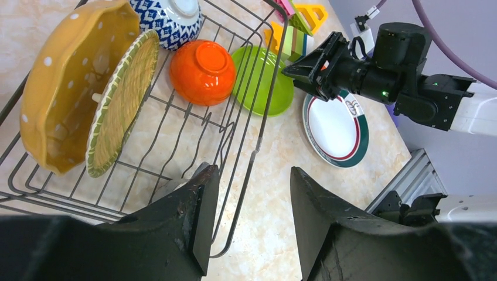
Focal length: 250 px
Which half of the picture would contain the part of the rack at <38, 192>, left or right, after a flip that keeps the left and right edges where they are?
Left
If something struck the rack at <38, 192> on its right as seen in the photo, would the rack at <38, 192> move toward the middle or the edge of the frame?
The edge
